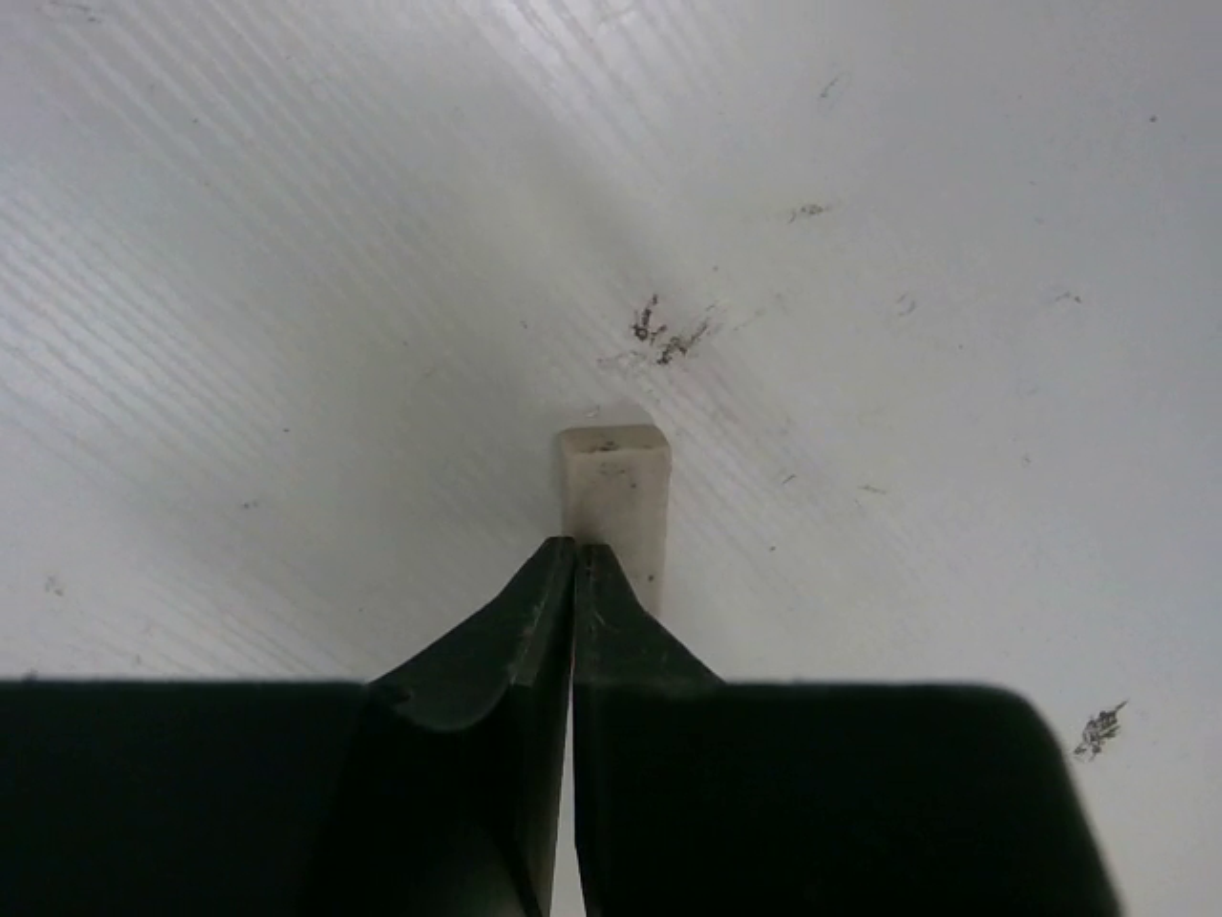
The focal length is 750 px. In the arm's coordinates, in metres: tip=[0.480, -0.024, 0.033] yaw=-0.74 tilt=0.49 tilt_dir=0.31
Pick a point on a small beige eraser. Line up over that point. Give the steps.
Small beige eraser: at (613, 467)
Where the gripper would land: (566, 531)
Gap right in the picture: about 0.008 m
Gap up in the picture: about 0.018 m
Picture right, in the arm's axes = (cos(yaw), sin(yaw)) = (cos(-0.74), sin(-0.74)) = (0.738, -0.674)
Picture up, in the arm's axes = (-sin(yaw), cos(yaw)) = (0.674, 0.738)
Move = gap right * picture right + gap up * picture up = 0.008 * (0.738, -0.674) + 0.018 * (0.674, 0.738) = (0.018, 0.008) m
New position = tip + move = (0.480, -0.024) + (0.018, 0.008) = (0.498, -0.016) m
Distance to move = sqrt(0.018^2 + 0.008^2) = 0.01970 m
Lined up before moving (within 0.02 m)? 0.01970 < 0.02, so yes
